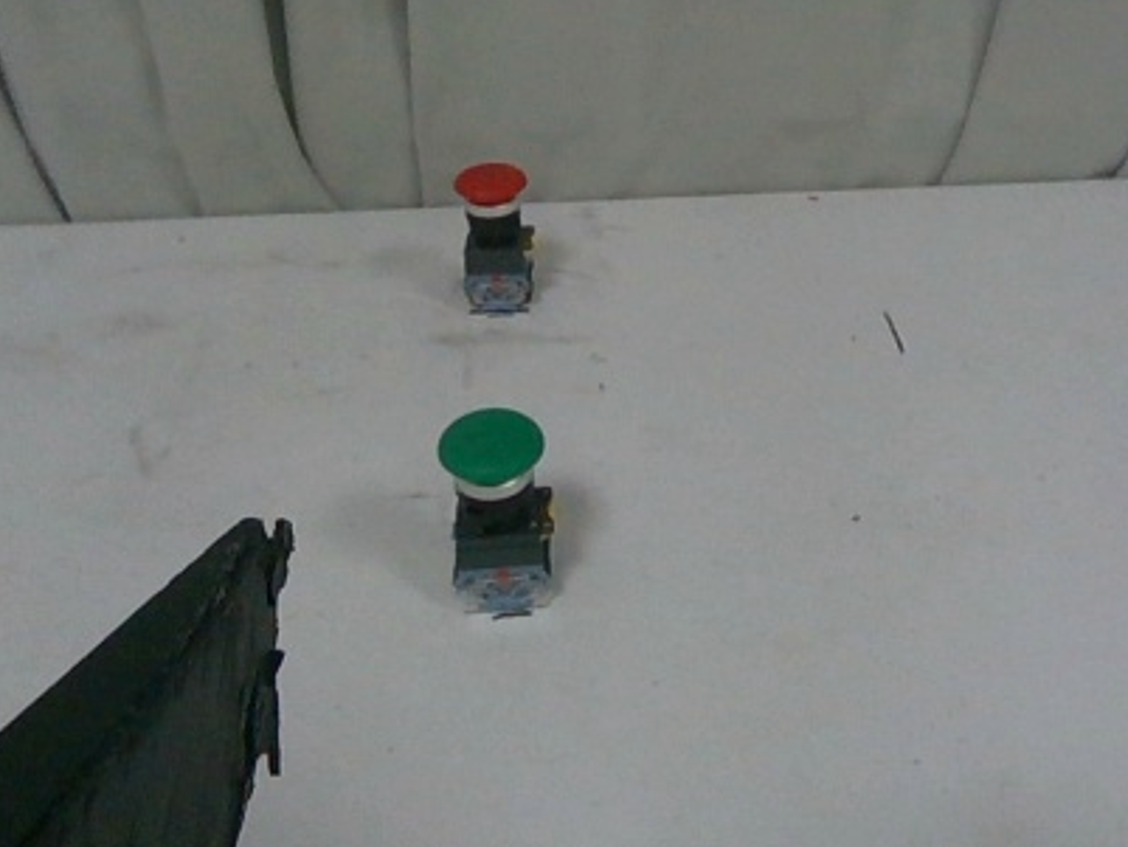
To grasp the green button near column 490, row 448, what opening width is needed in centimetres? 3.9 centimetres
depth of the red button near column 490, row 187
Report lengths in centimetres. 61.3 centimetres
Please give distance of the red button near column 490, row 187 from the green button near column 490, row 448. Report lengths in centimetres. 22.5 centimetres
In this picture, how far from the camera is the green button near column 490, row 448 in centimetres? 41.9 centimetres
